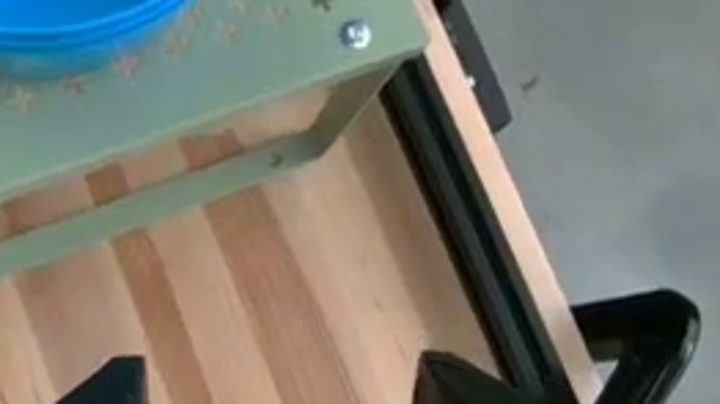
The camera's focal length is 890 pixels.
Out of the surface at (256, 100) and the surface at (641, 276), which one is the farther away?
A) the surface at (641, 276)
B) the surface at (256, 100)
A
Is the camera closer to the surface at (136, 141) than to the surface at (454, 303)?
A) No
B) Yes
B
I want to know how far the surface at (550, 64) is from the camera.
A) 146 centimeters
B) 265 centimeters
A
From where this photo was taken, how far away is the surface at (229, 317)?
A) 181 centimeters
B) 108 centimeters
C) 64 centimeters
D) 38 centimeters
D
